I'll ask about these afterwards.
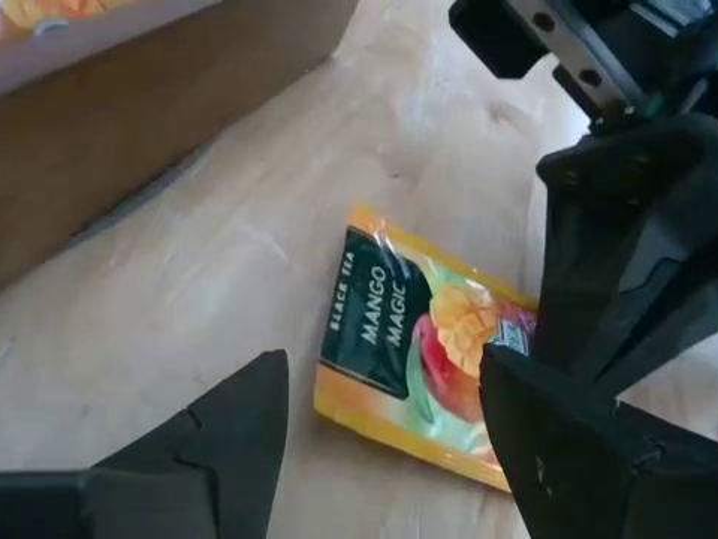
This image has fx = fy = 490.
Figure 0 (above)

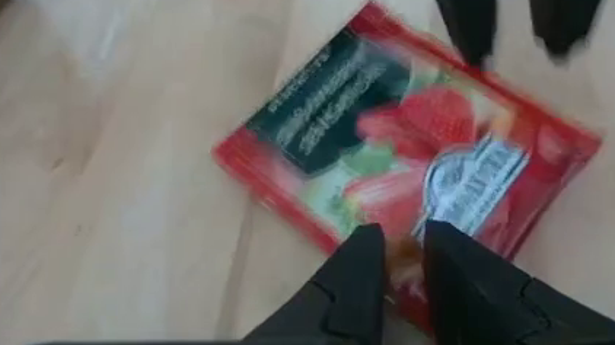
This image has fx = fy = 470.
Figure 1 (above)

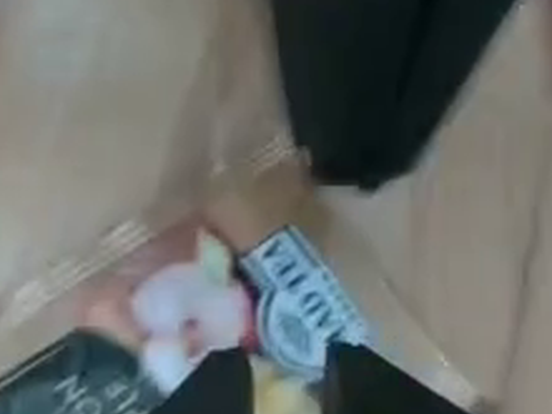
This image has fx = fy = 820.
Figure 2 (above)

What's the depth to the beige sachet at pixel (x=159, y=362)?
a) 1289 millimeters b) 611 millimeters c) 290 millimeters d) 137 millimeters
d
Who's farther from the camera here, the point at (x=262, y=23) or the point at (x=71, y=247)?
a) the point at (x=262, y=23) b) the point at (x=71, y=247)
a
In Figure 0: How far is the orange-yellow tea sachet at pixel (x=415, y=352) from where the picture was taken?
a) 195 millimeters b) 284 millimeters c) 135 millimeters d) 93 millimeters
c
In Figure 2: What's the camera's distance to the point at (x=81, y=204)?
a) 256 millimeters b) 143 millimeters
b
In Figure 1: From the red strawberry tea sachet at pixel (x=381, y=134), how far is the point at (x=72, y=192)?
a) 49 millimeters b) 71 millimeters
b
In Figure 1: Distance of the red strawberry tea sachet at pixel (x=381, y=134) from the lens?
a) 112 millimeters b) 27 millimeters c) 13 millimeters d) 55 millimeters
a
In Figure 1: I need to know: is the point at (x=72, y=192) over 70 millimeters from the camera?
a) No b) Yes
b
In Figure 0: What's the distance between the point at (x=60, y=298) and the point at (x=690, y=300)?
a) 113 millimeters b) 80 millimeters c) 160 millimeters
c
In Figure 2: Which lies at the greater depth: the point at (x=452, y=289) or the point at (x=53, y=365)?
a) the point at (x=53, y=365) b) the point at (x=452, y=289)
b
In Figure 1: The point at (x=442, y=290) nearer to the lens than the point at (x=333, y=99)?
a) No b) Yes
b
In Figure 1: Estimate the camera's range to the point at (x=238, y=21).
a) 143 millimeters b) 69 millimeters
a
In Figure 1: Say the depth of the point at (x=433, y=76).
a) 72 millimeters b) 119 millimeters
b
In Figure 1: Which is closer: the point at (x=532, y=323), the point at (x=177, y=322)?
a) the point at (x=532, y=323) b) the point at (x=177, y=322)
a
